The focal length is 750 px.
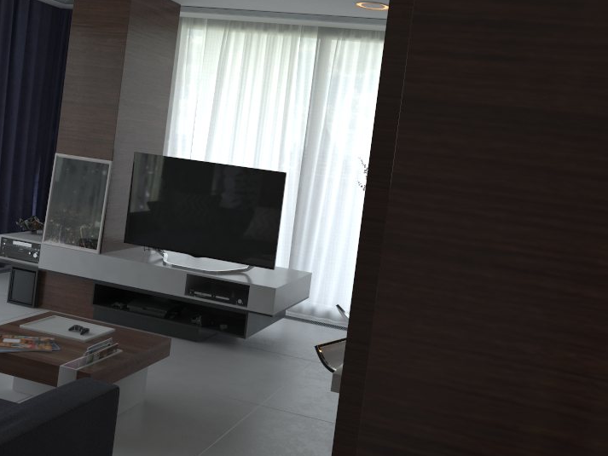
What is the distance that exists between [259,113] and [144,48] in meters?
1.37

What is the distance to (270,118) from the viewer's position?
682 cm

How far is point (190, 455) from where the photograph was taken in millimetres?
3585

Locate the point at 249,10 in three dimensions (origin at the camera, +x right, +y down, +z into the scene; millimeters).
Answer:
(-449, -1789, 6070)

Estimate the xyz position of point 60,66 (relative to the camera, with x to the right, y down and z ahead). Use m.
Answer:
(-2.40, -1.60, 7.28)

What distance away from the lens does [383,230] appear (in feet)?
8.02

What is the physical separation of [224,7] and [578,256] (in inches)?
227

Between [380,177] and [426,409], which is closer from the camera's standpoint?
[426,409]

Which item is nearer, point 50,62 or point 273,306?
point 273,306

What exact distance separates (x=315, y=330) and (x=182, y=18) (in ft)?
10.4

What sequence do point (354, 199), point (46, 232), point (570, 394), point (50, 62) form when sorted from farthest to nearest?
point (50, 62)
point (354, 199)
point (46, 232)
point (570, 394)

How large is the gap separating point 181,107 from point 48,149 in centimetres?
144

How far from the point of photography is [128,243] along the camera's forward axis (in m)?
5.75

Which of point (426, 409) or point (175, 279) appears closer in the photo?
point (426, 409)

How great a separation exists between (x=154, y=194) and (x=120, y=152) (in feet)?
1.39

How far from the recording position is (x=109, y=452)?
115 inches

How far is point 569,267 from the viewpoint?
26.8 inches

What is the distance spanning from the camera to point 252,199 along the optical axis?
5.43 meters

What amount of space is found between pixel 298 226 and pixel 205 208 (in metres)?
1.39

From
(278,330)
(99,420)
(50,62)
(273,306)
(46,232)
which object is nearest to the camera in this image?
(99,420)

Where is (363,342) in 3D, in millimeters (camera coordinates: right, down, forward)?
(192, 367, 2487)

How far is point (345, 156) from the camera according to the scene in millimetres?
6530

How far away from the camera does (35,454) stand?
2448 mm
